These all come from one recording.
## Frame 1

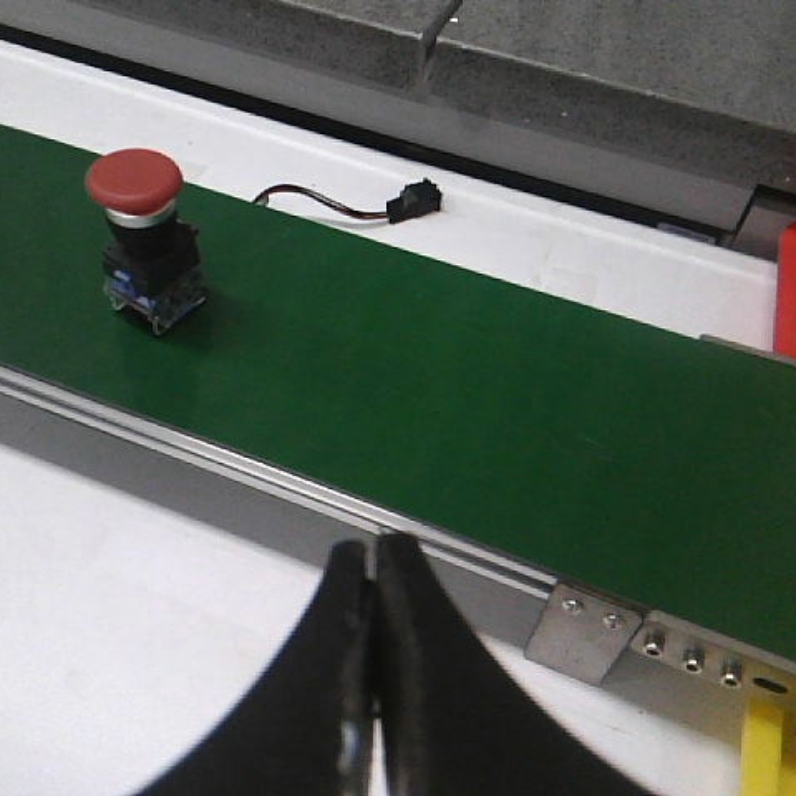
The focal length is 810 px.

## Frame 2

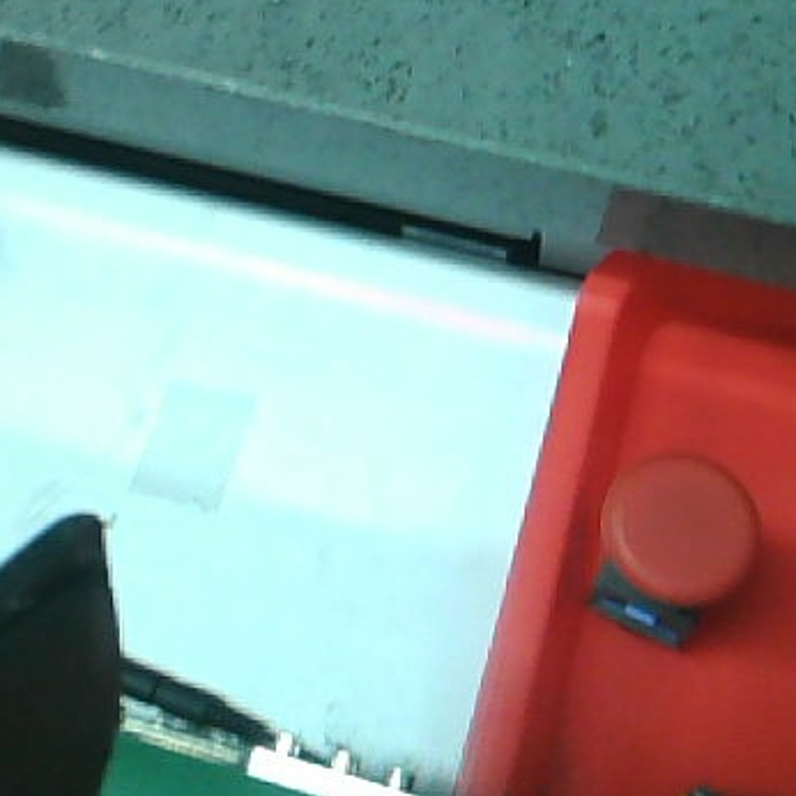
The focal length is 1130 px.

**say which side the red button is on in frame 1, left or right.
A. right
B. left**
B. left

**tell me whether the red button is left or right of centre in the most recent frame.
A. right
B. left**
A. right

